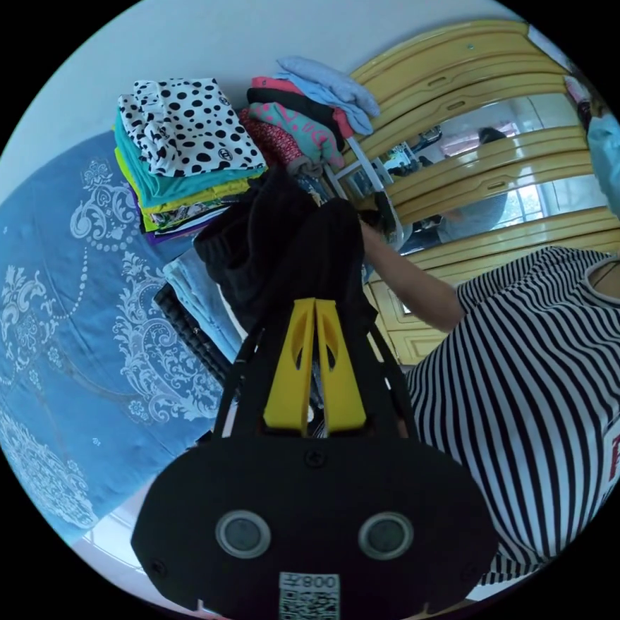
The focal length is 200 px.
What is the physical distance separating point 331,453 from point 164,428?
128.9cm

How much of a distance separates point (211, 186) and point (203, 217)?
17.3cm

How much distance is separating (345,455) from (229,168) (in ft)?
2.956

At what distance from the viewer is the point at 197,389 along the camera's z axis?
95.2cm

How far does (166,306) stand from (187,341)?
7.43 inches

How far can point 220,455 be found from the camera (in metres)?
0.047

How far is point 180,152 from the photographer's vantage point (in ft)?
1.535

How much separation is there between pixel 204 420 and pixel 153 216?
1.081 m

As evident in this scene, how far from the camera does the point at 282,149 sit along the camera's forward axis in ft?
3.079

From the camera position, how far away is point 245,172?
28.09 inches

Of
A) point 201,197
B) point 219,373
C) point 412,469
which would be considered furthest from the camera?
point 219,373

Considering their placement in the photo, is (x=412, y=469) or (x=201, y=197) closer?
(x=412, y=469)

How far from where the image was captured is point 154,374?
0.814 meters

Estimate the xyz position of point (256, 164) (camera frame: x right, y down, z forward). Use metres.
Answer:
(-0.238, -0.629, 0.708)

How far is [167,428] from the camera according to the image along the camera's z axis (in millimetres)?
827

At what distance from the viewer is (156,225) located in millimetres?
642

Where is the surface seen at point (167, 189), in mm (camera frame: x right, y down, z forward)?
(-503, -417, 510)

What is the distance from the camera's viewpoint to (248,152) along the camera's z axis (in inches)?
26.81

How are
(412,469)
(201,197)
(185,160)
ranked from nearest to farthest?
(412,469) < (185,160) < (201,197)

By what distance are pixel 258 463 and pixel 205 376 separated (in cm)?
113.9

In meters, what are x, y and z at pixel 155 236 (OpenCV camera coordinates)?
(-0.737, -0.343, 0.736)

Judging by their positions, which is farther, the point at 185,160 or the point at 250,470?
the point at 185,160

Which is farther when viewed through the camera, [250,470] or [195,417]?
[195,417]
